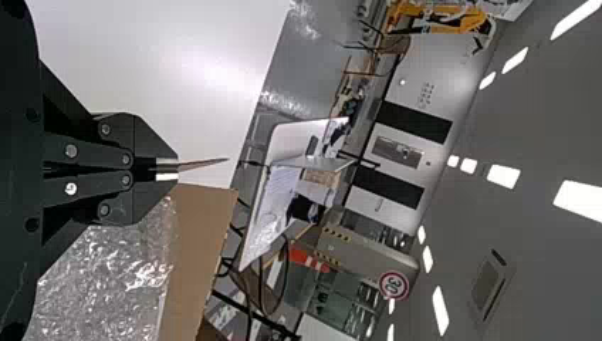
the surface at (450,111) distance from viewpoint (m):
9.372
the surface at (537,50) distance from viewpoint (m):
5.406
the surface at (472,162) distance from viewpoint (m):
6.786
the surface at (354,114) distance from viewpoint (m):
5.686
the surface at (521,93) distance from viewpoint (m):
5.383
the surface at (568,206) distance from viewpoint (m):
2.756
